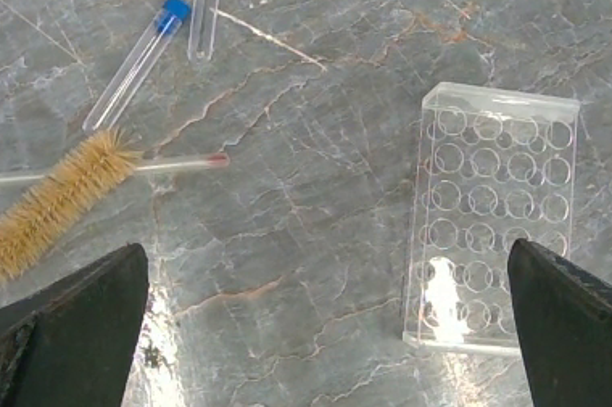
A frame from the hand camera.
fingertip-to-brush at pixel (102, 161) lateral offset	11 cm to the left
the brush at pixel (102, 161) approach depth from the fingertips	12 cm
